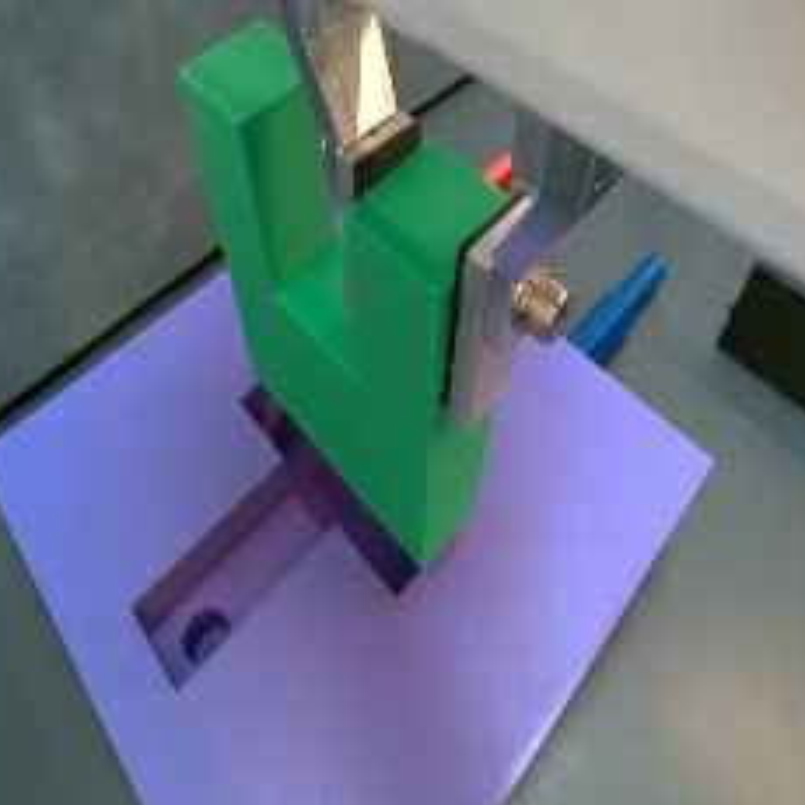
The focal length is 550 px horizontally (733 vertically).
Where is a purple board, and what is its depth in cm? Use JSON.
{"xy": [351, 736], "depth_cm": 18.5}
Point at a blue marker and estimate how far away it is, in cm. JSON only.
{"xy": [610, 320], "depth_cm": 32.1}
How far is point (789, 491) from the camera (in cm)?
29.1
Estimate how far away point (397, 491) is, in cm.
17.8
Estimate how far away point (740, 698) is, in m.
0.242
